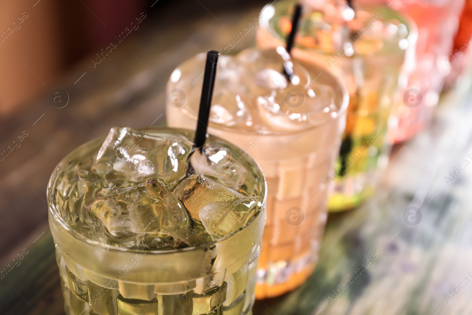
distance the clear glass tumbler near (275, 145) to the black drinking straw near (206, 97) = 2 inches
the clear glass tumbler near (275, 145) breadth = 3 inches
the clear glass tumbler near (275, 145) vs the glass rim near (97, 243) farther = the clear glass tumbler
the glass rim near (97, 243) length = 3 inches
the black drinking straw near (206, 97) depth = 12 inches
